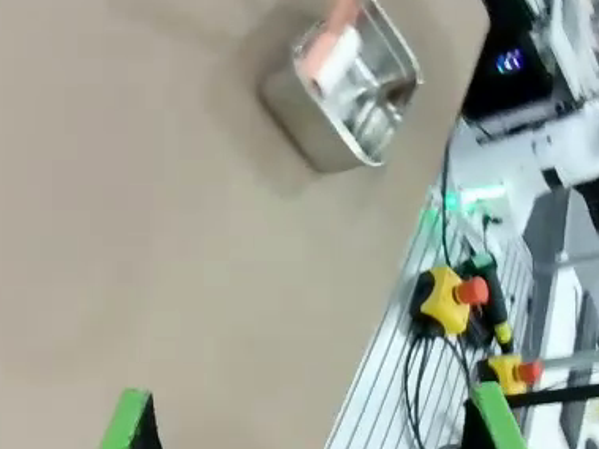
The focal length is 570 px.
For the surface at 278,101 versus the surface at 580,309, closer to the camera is the surface at 278,101.
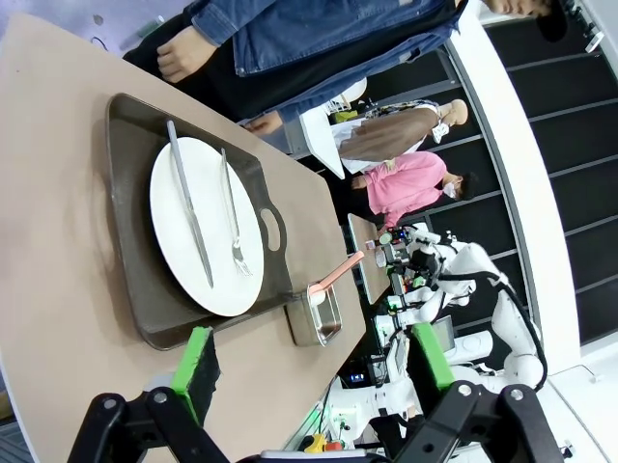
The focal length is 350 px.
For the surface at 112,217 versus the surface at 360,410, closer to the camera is the surface at 112,217.
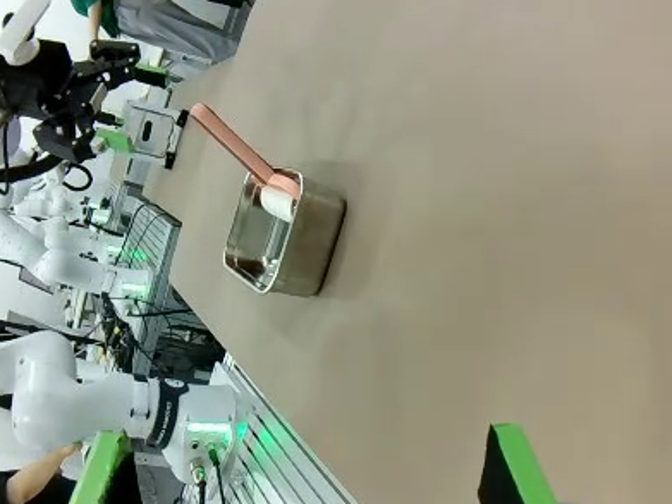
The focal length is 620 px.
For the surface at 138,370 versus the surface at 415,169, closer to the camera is the surface at 415,169.
